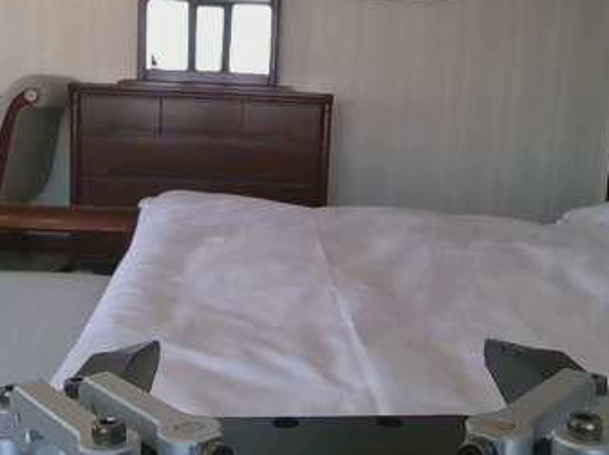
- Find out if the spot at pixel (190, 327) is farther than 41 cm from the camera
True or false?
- true
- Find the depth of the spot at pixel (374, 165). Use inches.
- Looks like 144.4 in.
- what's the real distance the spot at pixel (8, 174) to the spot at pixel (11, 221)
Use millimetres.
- Around 1352 mm.
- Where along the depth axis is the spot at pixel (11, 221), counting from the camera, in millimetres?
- Approximately 1637 mm.
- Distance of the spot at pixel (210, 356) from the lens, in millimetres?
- It's 710 mm away.
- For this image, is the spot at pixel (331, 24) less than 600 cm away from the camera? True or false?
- true
